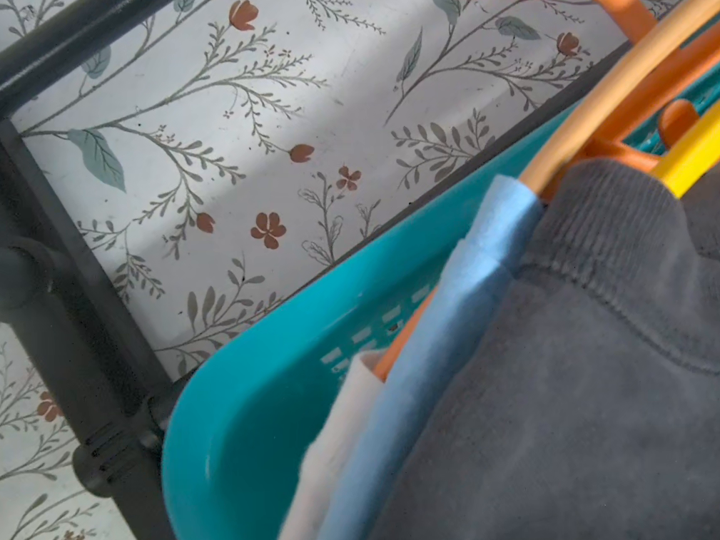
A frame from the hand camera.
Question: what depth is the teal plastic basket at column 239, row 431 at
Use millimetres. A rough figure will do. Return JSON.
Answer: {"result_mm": 121}

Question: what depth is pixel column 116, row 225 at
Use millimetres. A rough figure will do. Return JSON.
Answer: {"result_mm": 236}

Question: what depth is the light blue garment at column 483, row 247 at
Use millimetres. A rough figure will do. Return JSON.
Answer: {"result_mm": 94}

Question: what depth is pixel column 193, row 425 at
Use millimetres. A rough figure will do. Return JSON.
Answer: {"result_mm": 118}

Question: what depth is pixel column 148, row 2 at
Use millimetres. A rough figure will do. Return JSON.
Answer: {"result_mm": 234}

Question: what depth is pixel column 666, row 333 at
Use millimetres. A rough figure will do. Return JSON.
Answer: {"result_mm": 87}

